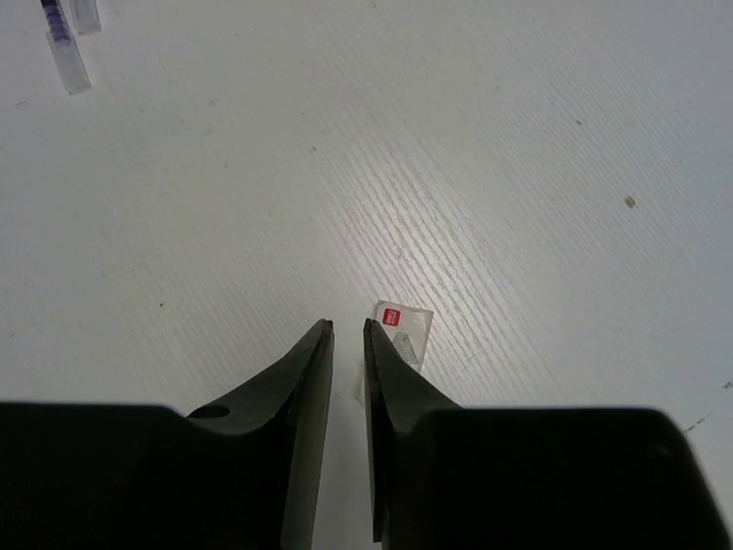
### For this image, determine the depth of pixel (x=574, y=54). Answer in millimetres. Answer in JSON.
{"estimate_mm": 271}

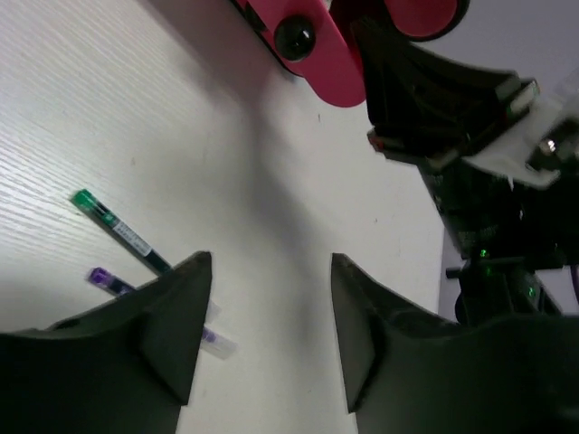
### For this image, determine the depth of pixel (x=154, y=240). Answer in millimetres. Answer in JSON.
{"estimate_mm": 259}

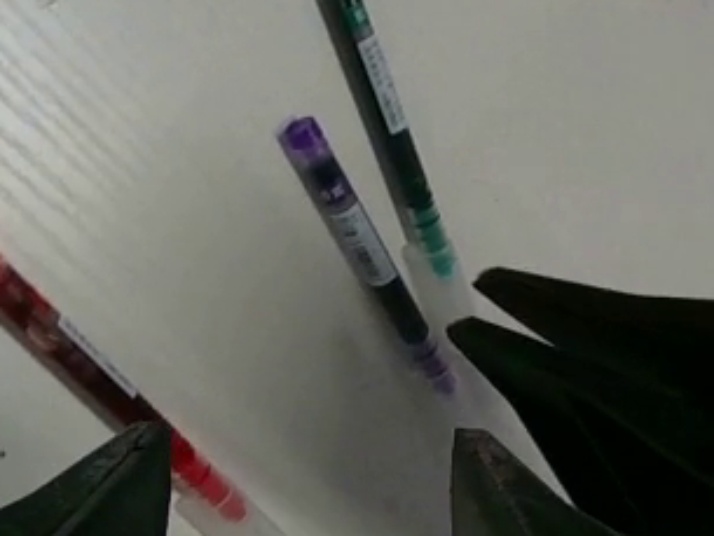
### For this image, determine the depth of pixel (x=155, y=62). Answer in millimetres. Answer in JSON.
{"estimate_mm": 231}

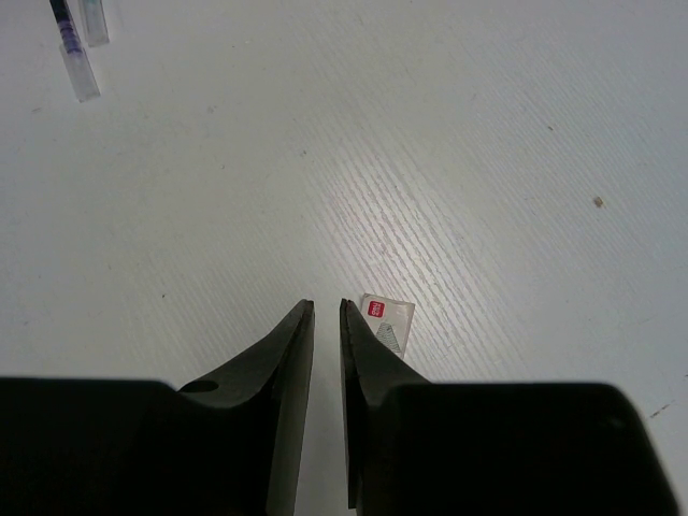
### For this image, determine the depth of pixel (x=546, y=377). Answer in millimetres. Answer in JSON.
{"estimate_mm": 246}

